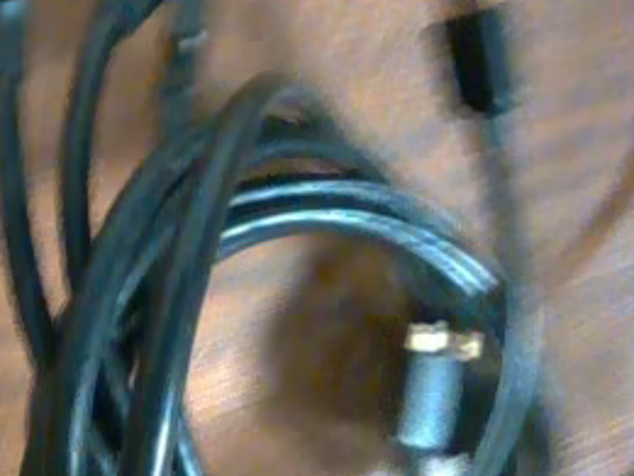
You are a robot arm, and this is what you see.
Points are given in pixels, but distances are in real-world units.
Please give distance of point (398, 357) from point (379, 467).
around 2.7 centimeters

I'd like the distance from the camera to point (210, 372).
around 18.0 centimeters

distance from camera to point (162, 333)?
around 9.6 centimeters

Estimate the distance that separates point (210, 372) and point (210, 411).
around 0.9 centimeters

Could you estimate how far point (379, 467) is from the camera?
around 19.7 centimeters

